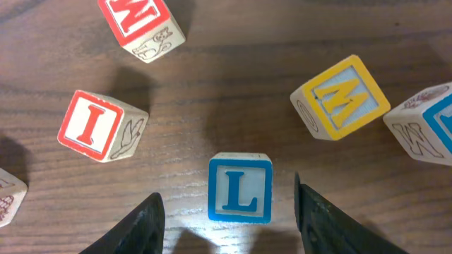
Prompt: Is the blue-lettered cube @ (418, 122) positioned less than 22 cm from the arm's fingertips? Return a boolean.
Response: true

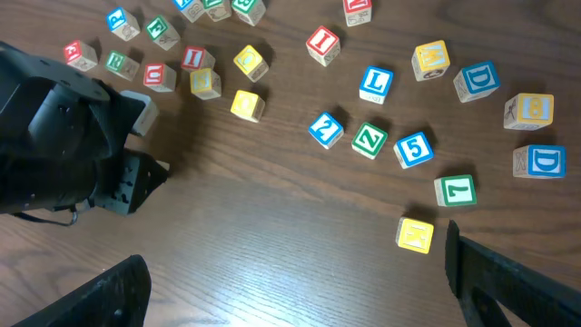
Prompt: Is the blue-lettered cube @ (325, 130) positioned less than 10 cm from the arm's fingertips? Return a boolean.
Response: false

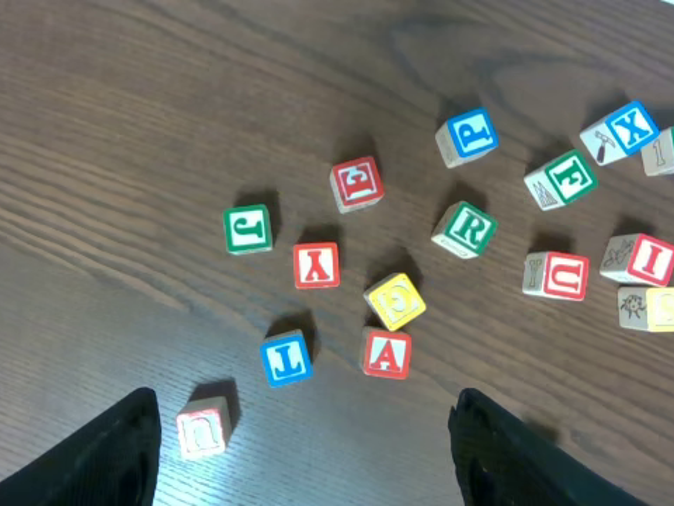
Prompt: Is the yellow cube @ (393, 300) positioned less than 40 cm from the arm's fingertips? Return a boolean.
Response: true

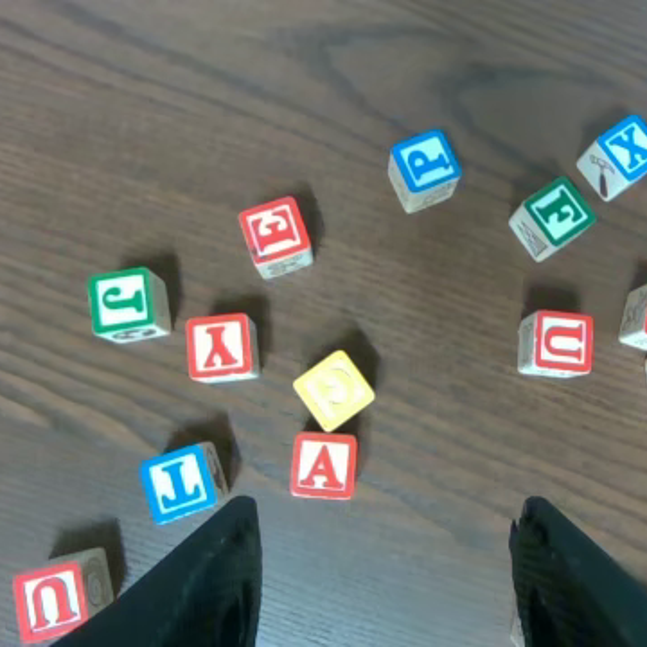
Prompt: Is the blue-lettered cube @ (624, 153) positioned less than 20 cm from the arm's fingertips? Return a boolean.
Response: false

